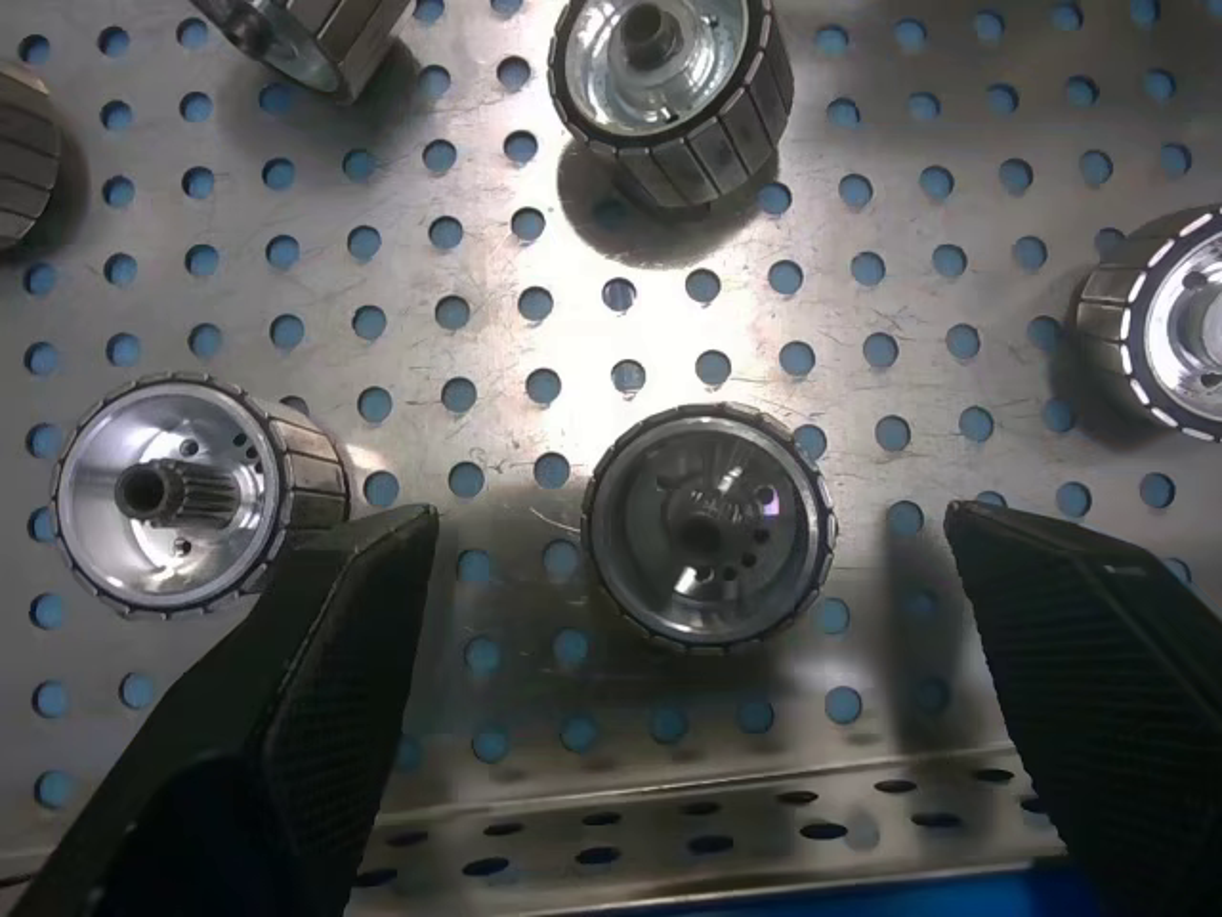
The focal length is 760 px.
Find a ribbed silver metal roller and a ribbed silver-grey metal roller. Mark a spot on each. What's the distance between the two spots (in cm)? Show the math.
Ribbed silver metal roller: pixel (673, 86), depth ≈ 10.9 cm
Ribbed silver-grey metal roller: pixel (31, 142), depth ≈ 13.1 cm
Difference across the image ≈ 11.1 cm
Depth difference = 13.1 - 10.9 = 2.2 cm
Straight-line distance = √(difference across the image² + depth difference²) = √(11.1² + 2.2²) = 11.3 cm
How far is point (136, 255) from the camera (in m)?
0.133
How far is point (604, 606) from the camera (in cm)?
12.0
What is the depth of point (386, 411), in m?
0.128
